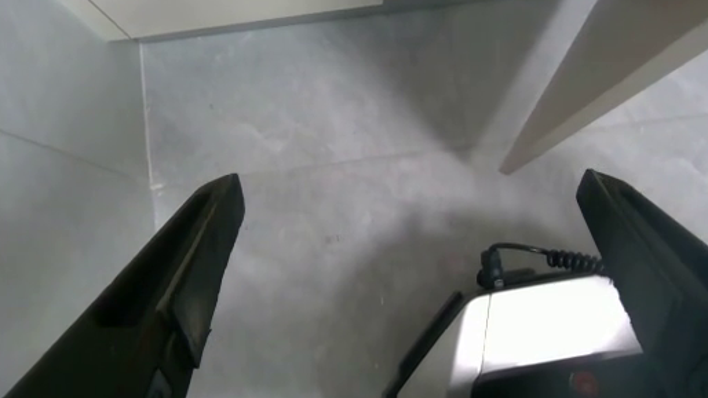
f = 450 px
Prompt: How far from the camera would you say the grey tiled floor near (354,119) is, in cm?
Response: 79.4 cm

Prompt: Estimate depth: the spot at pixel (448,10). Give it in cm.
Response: 81.7 cm

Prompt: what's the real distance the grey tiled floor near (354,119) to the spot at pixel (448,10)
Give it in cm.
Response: 26.9 cm

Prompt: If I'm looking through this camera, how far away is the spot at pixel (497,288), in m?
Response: 0.511 m

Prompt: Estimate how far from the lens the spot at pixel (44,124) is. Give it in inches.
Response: 21.7 in

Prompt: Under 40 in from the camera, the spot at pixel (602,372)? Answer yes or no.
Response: yes

